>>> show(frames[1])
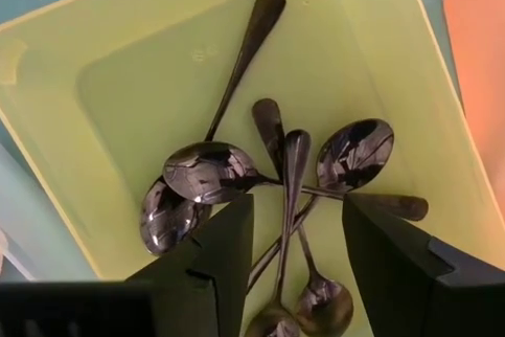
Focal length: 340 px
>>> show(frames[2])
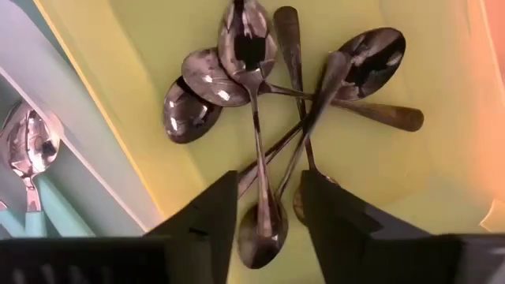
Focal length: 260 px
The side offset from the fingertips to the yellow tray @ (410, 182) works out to 4.4 inches right.
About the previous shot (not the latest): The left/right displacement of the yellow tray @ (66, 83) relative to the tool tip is 5.0 inches left.
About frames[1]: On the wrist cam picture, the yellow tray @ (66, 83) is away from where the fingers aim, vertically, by 1.1 inches up.
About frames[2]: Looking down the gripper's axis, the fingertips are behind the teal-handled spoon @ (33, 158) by 2.7 inches.
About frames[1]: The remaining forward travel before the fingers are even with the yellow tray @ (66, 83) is 3.7 inches.
